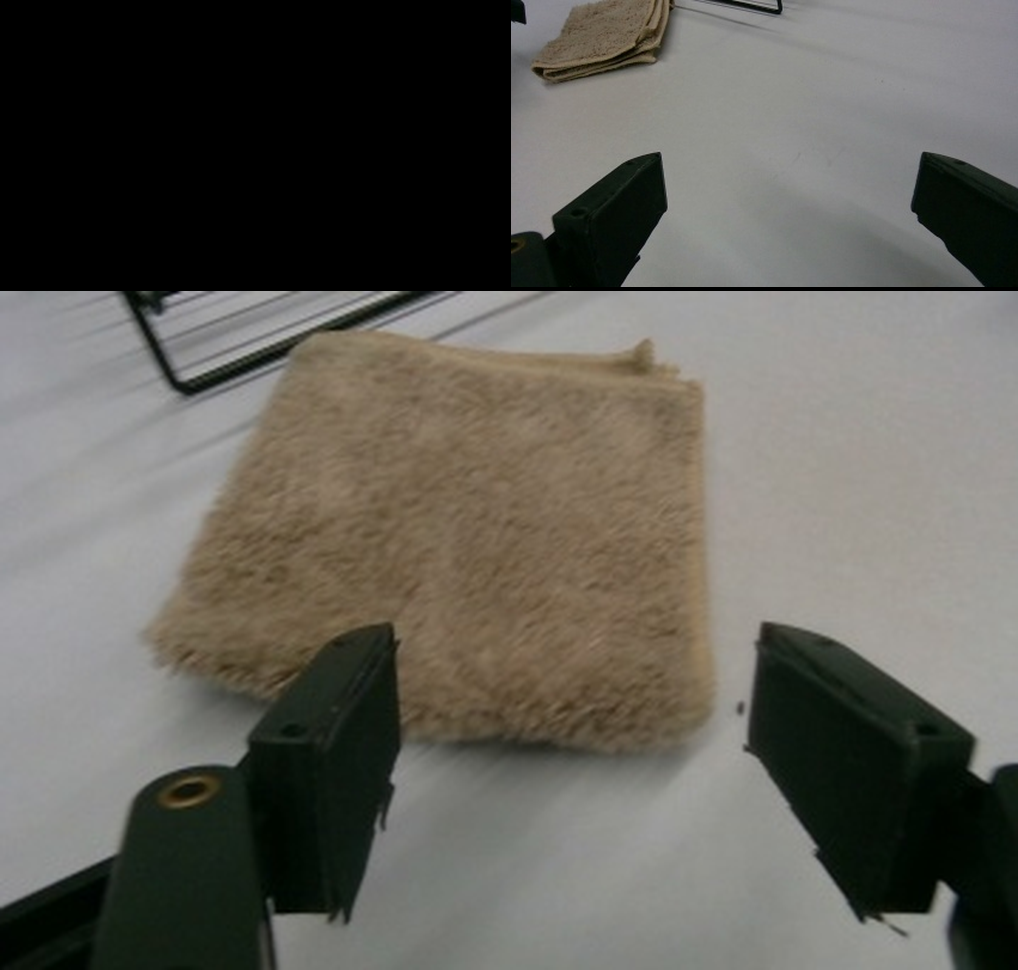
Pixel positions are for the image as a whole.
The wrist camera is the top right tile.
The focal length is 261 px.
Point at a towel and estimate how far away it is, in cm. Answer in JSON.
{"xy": [607, 36], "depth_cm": 26.6}
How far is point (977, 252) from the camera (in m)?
0.07
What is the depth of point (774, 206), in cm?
13.9
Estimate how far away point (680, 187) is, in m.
0.16
